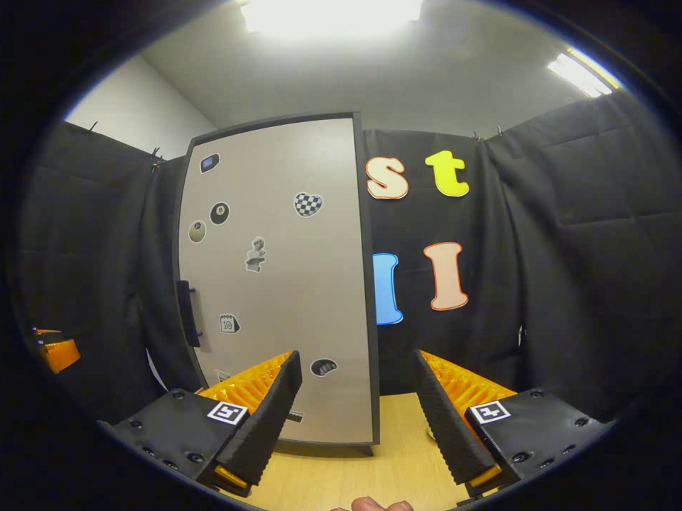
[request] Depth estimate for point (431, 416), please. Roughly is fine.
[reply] Roughly 8 cm
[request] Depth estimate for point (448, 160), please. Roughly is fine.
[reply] Roughly 91 cm
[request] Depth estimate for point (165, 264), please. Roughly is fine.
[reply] Roughly 88 cm
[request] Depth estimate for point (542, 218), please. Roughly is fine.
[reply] Roughly 55 cm
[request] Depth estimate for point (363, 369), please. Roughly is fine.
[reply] Roughly 35 cm
